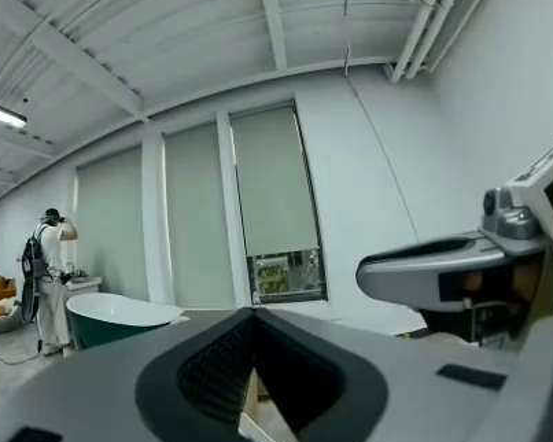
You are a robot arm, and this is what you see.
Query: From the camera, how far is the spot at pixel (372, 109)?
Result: 185.3cm.
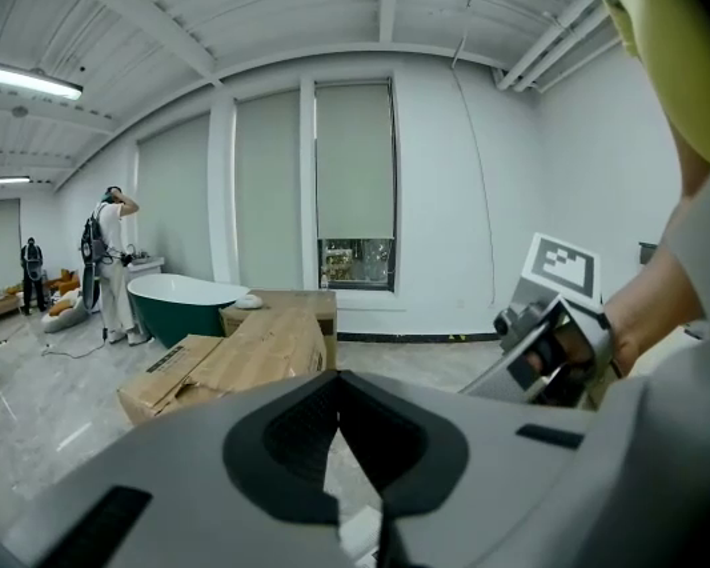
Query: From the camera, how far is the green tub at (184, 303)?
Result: 117.9cm.
